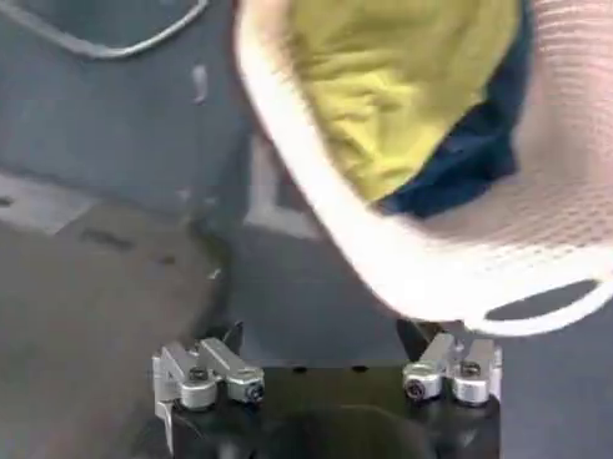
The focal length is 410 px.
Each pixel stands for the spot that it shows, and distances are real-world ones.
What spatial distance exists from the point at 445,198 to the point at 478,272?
12.1 cm

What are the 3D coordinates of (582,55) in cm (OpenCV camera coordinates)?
(26.4, -16.6, 39.3)

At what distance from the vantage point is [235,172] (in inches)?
25.14

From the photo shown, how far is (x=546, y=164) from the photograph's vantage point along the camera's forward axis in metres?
0.501

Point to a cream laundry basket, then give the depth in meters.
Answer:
[604, 212], 0.398 meters

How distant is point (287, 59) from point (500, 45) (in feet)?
0.706

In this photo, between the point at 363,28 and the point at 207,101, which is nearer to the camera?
the point at 363,28

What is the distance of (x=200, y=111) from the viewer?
60.7 centimetres

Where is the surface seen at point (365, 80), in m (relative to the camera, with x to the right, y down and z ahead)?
(0.059, -0.150, 0.416)

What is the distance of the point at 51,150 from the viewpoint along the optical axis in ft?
2.256

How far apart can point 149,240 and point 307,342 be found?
334 millimetres

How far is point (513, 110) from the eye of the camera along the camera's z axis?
18.23 inches

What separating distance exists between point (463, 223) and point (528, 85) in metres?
0.179

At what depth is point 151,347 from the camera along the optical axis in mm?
499

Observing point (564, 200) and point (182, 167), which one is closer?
point (564, 200)

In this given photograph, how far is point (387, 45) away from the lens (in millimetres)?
413

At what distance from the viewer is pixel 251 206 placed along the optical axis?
0.660m
